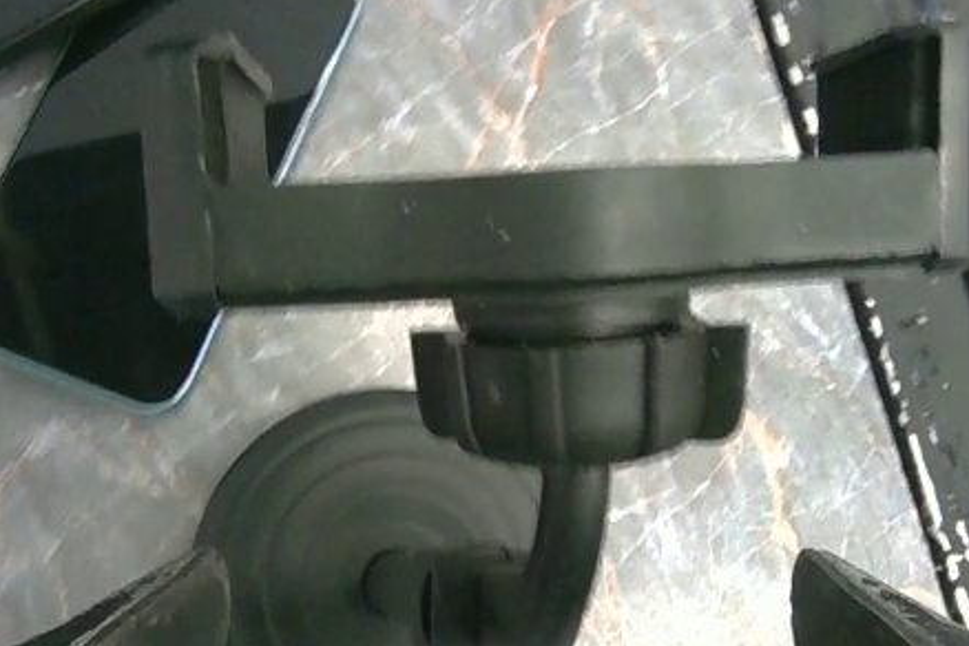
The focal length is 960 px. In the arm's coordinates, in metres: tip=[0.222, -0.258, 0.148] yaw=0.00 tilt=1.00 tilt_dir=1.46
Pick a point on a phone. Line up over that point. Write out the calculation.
Phone: at (51, 304)
Spot straight below the gripper: (441, 567)
Error right in the image ≈ -0.109 m
Error up in the image ≈ 0.073 m
Image right, in the arm's axes = (cos(yaw), sin(yaw)) = (cos(0.00), sin(0.00)) = (1.000, 0.000)
Image up, in the arm's axes = (-sin(yaw), cos(yaw)) = (0.000, 1.000)
Move = error right × image right + error up × image up = -0.109 × (1.000, 0.000) + 0.073 × (0.000, 1.000) = (-0.109, 0.073) m
Goal = tip + move = (0.222, -0.258) + (-0.109, 0.073) = (0.113, -0.185) m
Length of the move = √((-0.109)² + 0.073²) = 0.131 m
Lined up before moving (within 0.02 m)? 0.131 ≥ 0.02, so no
